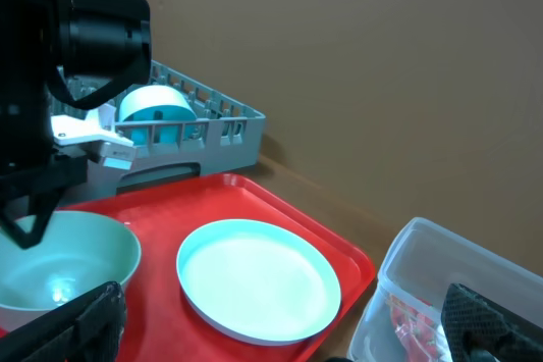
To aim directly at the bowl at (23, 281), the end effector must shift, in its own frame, down.
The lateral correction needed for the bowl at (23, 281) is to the left.
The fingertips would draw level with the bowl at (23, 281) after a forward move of 14.9 centimetres.
